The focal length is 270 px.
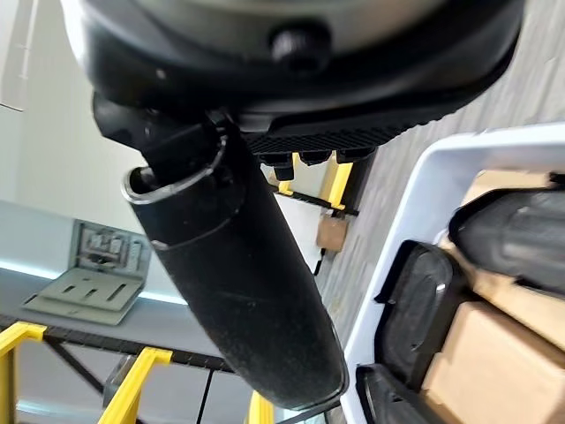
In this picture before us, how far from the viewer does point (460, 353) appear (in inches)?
16.00

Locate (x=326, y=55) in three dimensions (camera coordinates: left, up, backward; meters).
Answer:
(-0.007, 0.027, -0.044)

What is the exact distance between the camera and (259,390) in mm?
75

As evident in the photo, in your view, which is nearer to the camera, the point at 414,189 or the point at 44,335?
the point at 414,189

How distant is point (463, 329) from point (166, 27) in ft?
1.68

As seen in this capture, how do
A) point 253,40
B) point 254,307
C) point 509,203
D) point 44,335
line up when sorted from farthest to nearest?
point 44,335 > point 509,203 > point 254,307 > point 253,40

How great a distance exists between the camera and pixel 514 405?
1.039 ft

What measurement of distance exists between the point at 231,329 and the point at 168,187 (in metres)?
0.04

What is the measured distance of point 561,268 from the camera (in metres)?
0.29

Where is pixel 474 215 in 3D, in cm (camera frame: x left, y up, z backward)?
(-30.3, 0.7, -42.0)

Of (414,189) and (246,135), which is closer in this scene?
(246,135)

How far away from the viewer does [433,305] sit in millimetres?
436

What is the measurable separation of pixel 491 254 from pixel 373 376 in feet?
1.03

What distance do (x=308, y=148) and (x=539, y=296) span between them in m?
0.42

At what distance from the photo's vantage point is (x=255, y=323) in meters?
0.07

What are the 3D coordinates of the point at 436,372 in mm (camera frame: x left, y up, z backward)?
(-253, -249, -437)

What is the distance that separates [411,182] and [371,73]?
497mm

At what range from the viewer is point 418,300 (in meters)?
0.47

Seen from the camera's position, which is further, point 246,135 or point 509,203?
point 509,203

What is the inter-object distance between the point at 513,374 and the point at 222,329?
1.421 ft

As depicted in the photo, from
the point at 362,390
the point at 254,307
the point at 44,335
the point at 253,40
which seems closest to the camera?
the point at 253,40

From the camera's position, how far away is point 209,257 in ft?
0.19

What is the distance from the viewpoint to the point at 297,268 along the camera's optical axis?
69 millimetres
